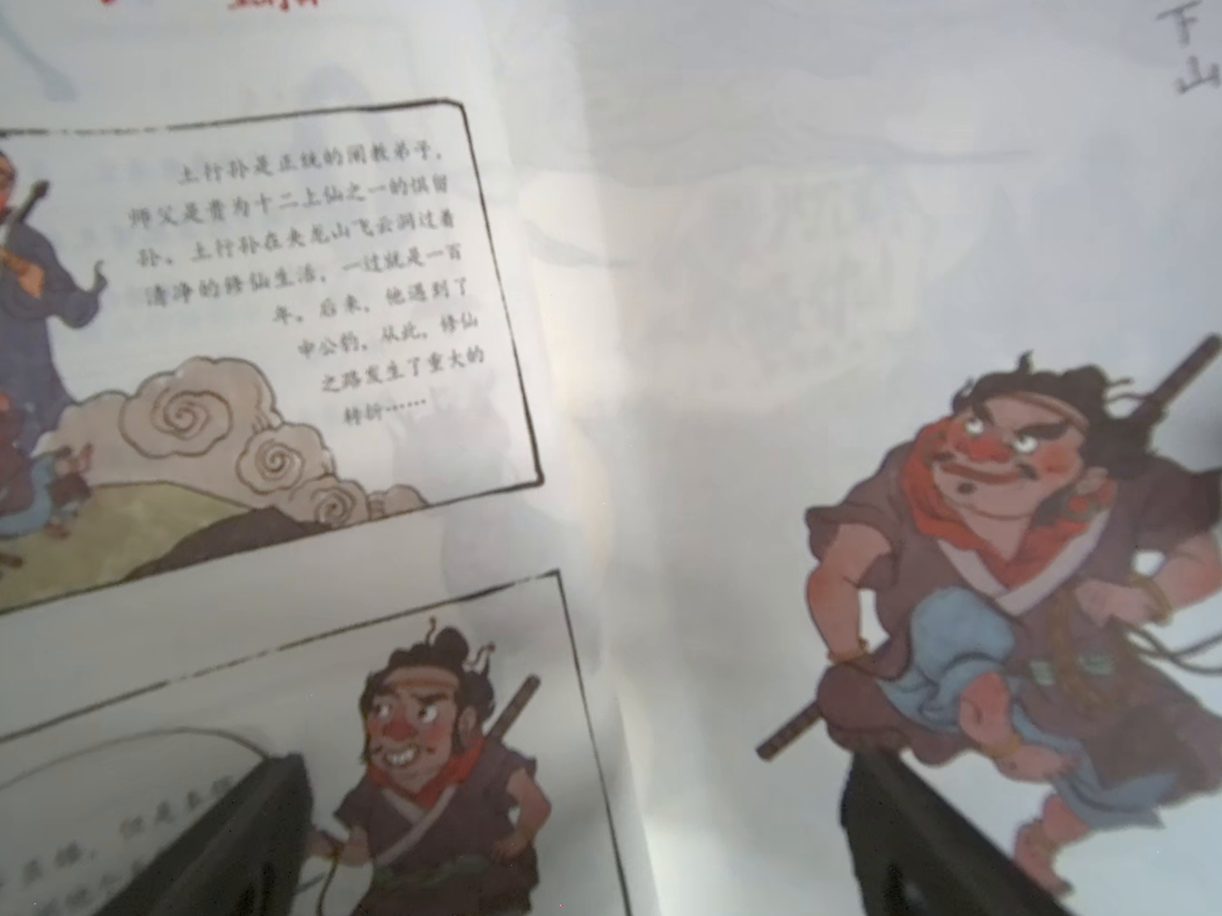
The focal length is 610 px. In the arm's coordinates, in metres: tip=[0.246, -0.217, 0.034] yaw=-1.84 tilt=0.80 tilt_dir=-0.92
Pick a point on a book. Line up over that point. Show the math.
Book: pixel (537, 344)
Where the gripper would land: (515, 715)
Offset right in the picture: about 0.002 m
Offset up in the picture: about 0.068 m
Picture right, in the arm's axes = (cos(yaw), sin(yaw)) = (cos(-1.84), sin(-1.84)) = (-0.266, -0.964)
Picture up, in the arm's axes = (-sin(yaw), cos(yaw)) = (0.964, -0.266)
Move = offset right * picture right + offset up * picture up = 0.002 * (-0.266, -0.964) + 0.068 * (0.964, -0.266) = (0.065, -0.020) m
New position = tip + move = (0.246, -0.217) + (0.065, -0.020) = (0.311, -0.237) m
Length of the move = sqrt(0.065^2 + (-0.020)^2) = 0.068 m
Lined up before the move (within 0.02 m)? 0.068 >= 0.02, so no
